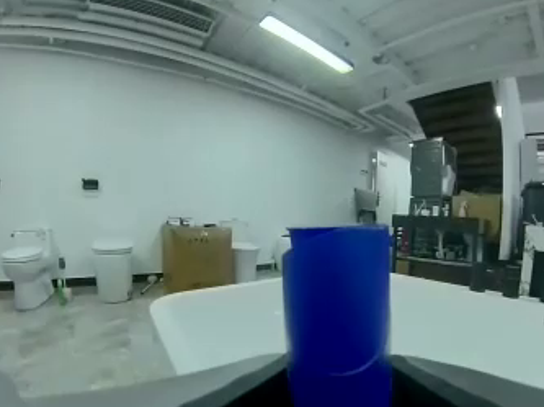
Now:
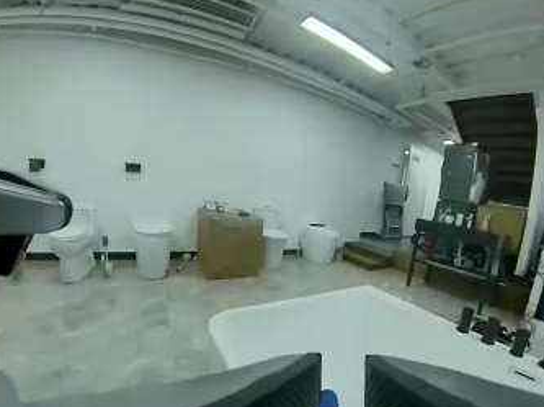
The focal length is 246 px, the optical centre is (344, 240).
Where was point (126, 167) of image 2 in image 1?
[83, 184]
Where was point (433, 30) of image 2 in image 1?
[391, 26]
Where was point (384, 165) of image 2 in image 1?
[353, 172]
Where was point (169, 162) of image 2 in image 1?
[128, 177]
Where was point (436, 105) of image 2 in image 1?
[399, 105]
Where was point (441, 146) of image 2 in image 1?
[407, 148]
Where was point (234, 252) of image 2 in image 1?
[202, 267]
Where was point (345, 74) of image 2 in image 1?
[306, 79]
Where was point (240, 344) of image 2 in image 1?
[195, 340]
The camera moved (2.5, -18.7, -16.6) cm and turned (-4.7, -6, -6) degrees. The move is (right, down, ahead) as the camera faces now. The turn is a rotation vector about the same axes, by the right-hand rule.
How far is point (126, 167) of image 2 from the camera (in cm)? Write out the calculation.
In image 1: (83, 184)
Lens distortion: too large to triangulate
Depth by eye ≈ 219.1 cm
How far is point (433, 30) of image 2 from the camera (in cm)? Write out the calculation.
In image 1: (391, 26)
Lens distortion: too large to triangulate
Depth by eye ≈ 202.6 cm
